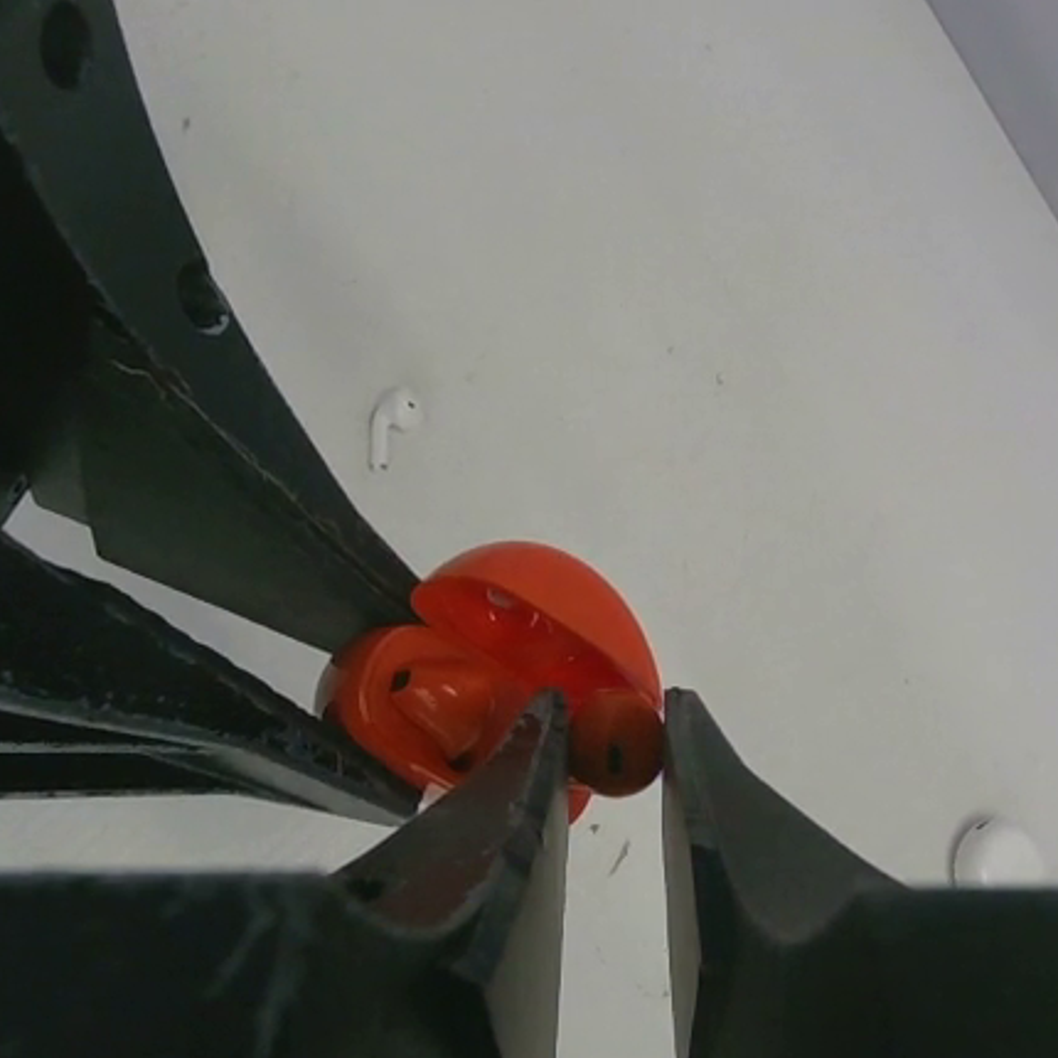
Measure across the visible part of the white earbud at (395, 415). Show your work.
Real size ~ 2.8 cm
Edges: (369, 450), (413, 394)
Size in the image = sqrt((413 - 369)**2 + (450 - 394)**2) = 71 px
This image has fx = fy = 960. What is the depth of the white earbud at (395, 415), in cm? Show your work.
Distance from the camera = focal length * real size / size in the image = 960 * 2.8 / 71 = 37.9 cm
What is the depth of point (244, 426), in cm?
12.6
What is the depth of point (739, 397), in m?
0.45
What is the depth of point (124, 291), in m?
0.11
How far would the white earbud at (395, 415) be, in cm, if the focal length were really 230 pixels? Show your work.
Distance from the camera = focal length * real size / size in the image = 230 * 2.8 / 71 = 9.1 cm
